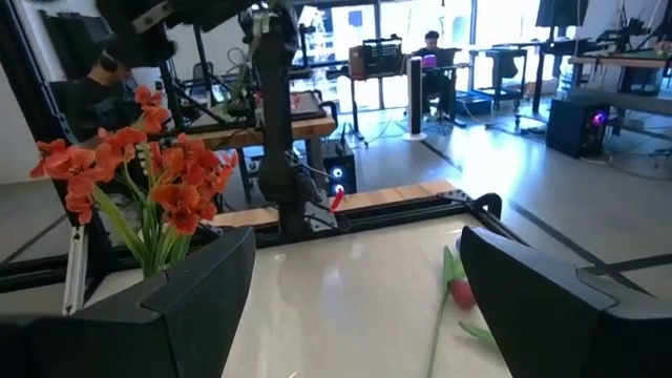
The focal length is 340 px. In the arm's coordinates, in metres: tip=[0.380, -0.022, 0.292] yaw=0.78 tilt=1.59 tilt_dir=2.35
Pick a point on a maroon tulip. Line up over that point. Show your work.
Maroon tulip: at (459, 291)
Where the gripper would land: below the image
Error right in the image ≈ 0.139 m
Error up in the image ≈ 0.300 m
Image right, in the arm's axes = (cos(yaw), sin(yaw)) = (cos(0.78), sin(0.78)) = (0.711, 0.703)
Image up, in the arm's axes = (-sin(yaw), cos(yaw)) = (-0.703, 0.711)
Move = error right * image right + error up * image up = 0.139 * (0.711, 0.703) + 0.300 * (-0.703, 0.711) = (-0.112, 0.311) m
New position = tip + move = (0.380, -0.022) + (-0.112, 0.311) = (0.268, 0.289) m
Length of the move = sqrt((-0.112)^2 + 0.311^2) = 0.331 m
Lined up already (within 0.02 m)? 0.331 >= 0.02, so no
